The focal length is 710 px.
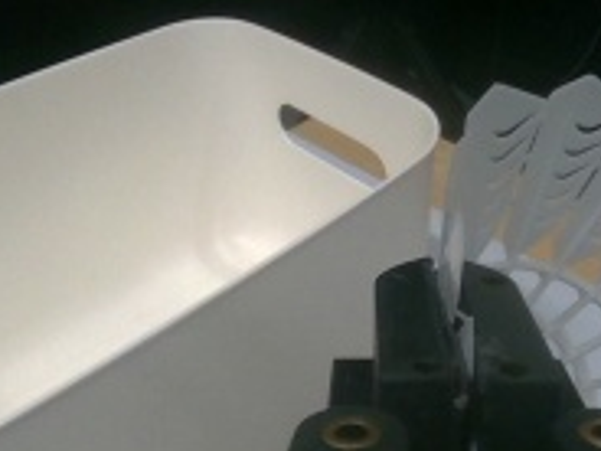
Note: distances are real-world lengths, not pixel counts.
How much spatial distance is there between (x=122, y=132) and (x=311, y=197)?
10.8cm

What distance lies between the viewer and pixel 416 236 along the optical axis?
0.991 feet

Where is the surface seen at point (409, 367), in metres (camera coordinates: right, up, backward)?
(0.013, -0.017, -0.082)

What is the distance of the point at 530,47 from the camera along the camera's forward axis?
4.792ft

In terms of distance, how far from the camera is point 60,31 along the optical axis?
121.3cm

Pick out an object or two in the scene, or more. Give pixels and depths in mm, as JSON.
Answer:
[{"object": "bin", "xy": [53, 299], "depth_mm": 410}]

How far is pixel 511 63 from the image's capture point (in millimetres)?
1508

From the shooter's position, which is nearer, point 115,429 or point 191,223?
point 115,429

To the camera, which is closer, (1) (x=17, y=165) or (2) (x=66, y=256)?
(1) (x=17, y=165)

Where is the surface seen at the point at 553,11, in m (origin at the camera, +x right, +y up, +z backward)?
(0.500, 0.420, -1.390)

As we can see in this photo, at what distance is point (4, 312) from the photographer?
394mm

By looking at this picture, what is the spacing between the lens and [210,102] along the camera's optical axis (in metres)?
0.417

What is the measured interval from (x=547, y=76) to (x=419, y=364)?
1.522 metres

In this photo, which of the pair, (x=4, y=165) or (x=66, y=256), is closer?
(x=4, y=165)

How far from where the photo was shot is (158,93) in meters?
0.402

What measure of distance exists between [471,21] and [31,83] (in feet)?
4.243

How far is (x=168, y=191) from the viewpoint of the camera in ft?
1.418

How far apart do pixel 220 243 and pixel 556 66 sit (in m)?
1.202
